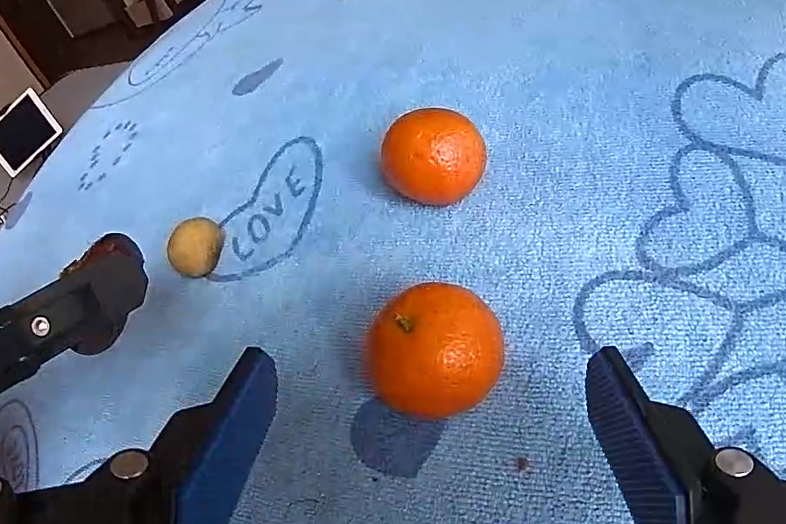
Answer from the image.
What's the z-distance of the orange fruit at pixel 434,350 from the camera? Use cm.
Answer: It's 13.8 centimetres away.
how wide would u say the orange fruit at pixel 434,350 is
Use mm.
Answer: It measures about 38 millimetres.
